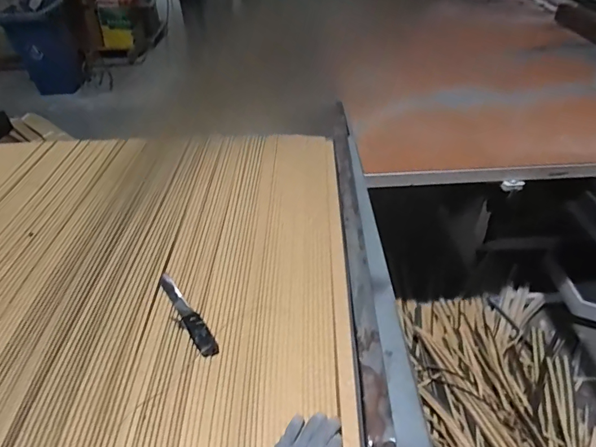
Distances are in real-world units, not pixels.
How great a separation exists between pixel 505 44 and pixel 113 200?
204.4 cm

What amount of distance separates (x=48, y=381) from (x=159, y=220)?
38.7 centimetres

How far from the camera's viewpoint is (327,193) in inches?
37.88

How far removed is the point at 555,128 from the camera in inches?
51.68

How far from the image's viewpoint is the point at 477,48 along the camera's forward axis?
6.892 feet

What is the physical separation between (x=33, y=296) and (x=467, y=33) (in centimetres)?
230.1

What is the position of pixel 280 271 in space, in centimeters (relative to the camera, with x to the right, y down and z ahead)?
(-3.6, 9.4, 79.0)

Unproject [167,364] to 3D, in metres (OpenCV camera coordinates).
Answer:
(-0.207, 0.222, 0.630)

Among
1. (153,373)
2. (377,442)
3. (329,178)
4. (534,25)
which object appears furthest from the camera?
(534,25)

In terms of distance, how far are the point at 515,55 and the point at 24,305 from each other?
2253 millimetres

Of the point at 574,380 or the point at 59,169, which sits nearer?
the point at 59,169

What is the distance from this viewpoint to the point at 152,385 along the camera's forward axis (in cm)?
60.4

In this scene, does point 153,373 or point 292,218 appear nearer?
point 153,373

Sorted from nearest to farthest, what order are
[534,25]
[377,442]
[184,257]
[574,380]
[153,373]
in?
1. [377,442]
2. [153,373]
3. [184,257]
4. [574,380]
5. [534,25]

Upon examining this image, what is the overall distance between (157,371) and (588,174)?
127.1 cm

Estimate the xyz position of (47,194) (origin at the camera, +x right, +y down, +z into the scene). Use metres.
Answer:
(-0.634, -0.072, 1.002)

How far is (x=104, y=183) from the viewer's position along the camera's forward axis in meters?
1.056

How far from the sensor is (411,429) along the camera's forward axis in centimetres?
62.8

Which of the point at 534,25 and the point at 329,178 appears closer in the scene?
the point at 329,178

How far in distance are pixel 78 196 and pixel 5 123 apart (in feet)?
2.376

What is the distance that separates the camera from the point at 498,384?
4.664 ft

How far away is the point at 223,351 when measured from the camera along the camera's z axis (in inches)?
25.74

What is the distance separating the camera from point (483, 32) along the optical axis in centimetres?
215.3
